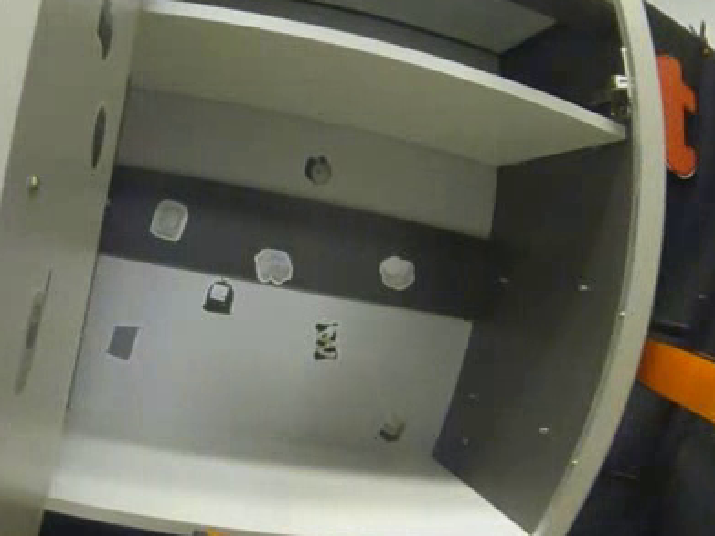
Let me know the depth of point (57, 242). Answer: It's roughly 22.2 centimetres from the lens.
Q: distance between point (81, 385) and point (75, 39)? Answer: Around 54.2 centimetres.
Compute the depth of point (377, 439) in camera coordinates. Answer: It's roughly 74.2 centimetres from the lens.
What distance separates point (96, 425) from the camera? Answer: Approximately 55.3 centimetres.
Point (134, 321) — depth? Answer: Point (134, 321) sits about 62.9 centimetres away.
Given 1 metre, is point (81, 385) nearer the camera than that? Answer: Yes.
